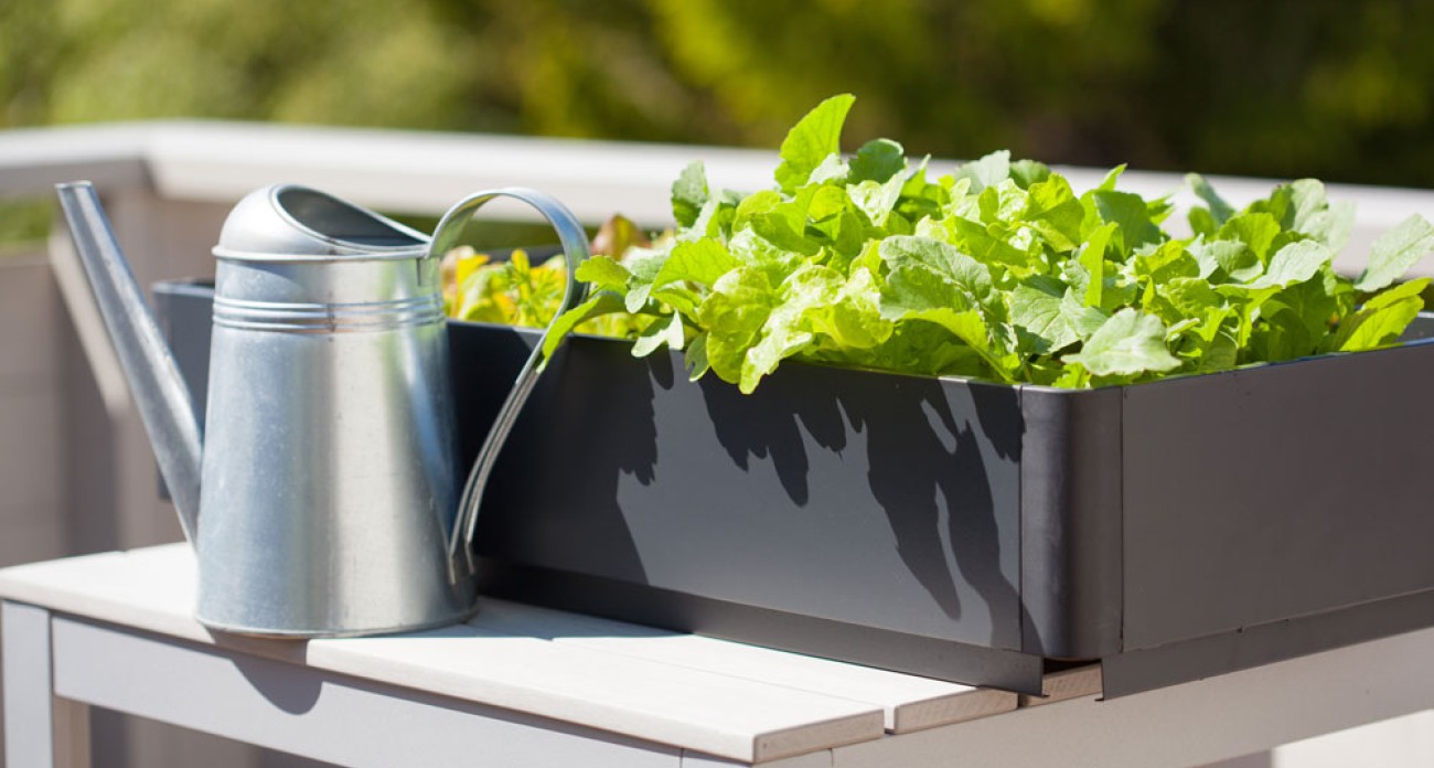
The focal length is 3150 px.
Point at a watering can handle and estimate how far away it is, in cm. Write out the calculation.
Position in the image: (530, 368)
Opposite edges: (463, 577), (532, 190)
Apparent size = √((532 − 463)² + (577 − 190)²) = 393 px
Physical size ≈ 22.9 cm
Depth = focal length × physical size / apparent size = 3150 × 22.9 / 393 = 183.5 cm
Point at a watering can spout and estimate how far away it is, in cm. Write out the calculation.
Position in the image: (139, 351)
Opposite edges: (73, 184), (194, 540)
Apparent size = √((194 − 73)² + (540 − 184)²) = 376 px
Physical size ≈ 23.1 cm
Depth = focal length × physical size / apparent size = 3150 × 23.1 / 376 = 193.5 cm
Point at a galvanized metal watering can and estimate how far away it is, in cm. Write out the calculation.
Position in the image: (316, 411)
Opposite edges: (268, 187), (363, 630)
Apparent size = √((363 − 268)² + (630 − 187)²) = 453 px
Physical size ≈ 26.4 cm
Depth = focal length × physical size / apparent size = 3150 × 26.4 / 453 = 183.6 cm
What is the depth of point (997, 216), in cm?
177.8
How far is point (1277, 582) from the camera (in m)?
1.722
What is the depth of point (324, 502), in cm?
182.6
